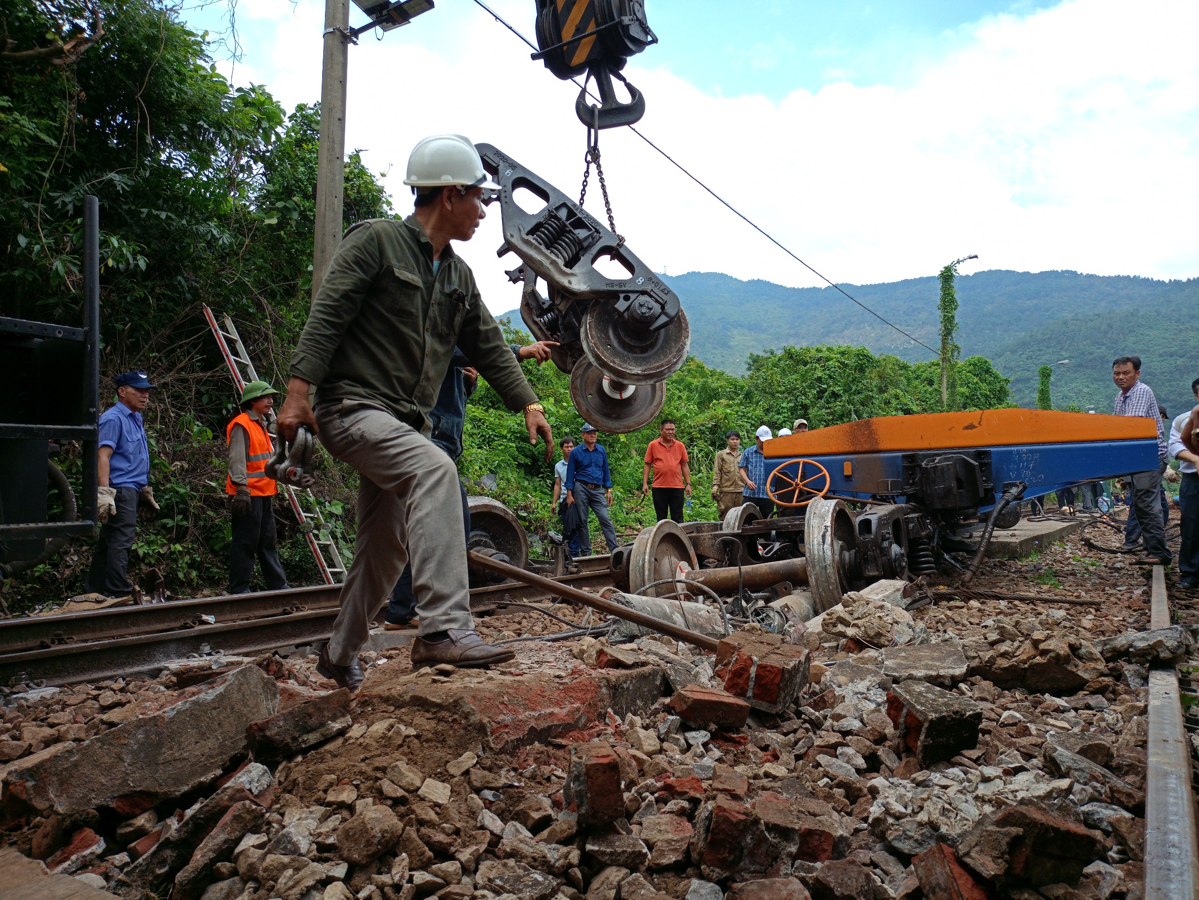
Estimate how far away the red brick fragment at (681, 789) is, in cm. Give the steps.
Edges: (663, 785), (704, 788)
Actual span ~ 11.7 cm
Span in the image = sqrt((704 - 663)**2 + (788 - 785)**2) = 41 px
Focal length ~ 810 px
Distance = focal length * actual span / span in the image = 810 * 11.7 / 41 = 231.1 cm
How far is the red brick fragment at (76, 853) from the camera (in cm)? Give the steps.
Edges: (52, 873), (94, 832)
Actual span ~ 15.6 cm
Span in the image = sqrt((94 - 52)**2 + (873 - 832)**2) = 59 px
Distance = focal length * actual span / span in the image = 810 * 15.6 / 59 = 214.2 cm
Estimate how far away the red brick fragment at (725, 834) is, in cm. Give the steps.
Edges: (735, 801), (715, 868)
Actual span ~ 16.5 cm
Span in the image = sqrt((735 - 715)**2 + (868 - 801)**2) = 70 px
Distance = focal length * actual span / span in the image = 810 * 16.5 / 70 = 190.9 cm
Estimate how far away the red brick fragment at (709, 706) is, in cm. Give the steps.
Edges: (670, 699), (746, 718)
Actual span ~ 27.6 cm
Span in the image = sqrt((746 - 670)**2 + (718 - 699)**2) = 78 px
Distance = focal length * actual span / span in the image = 810 * 27.6 / 78 = 286.6 cm
